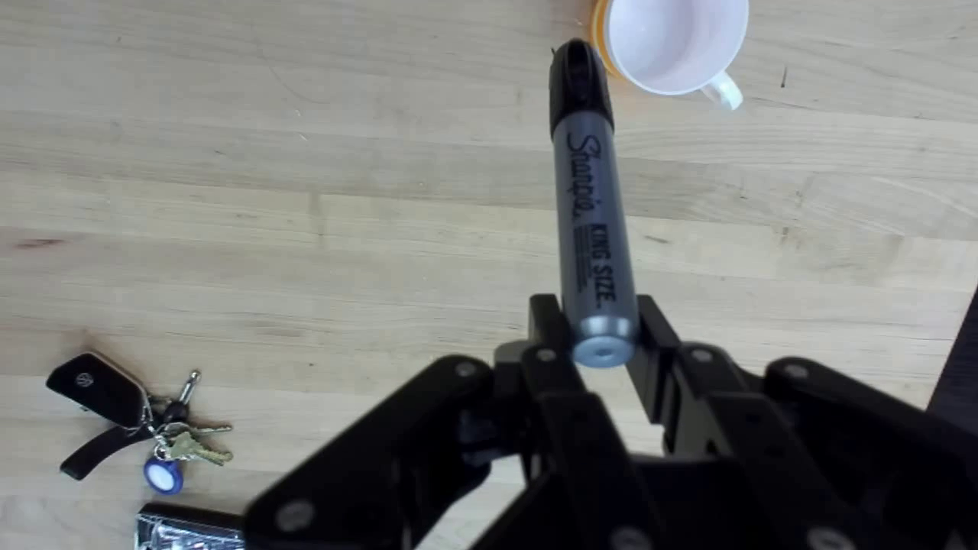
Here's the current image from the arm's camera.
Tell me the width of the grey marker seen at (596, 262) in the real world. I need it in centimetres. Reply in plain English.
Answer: The grey marker seen at (596, 262) is approximately 1.9 centimetres in width.
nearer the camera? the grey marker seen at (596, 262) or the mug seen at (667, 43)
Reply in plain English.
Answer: In this photo, of the grey marker seen at (596, 262) and the mug seen at (667, 43), the one closer to the camera is the grey marker.
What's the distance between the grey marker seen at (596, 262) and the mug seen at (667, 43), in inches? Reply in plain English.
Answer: Straight-line distance, the grey marker seen at (596, 262) to the mug seen at (667, 43): 8.8 inches.
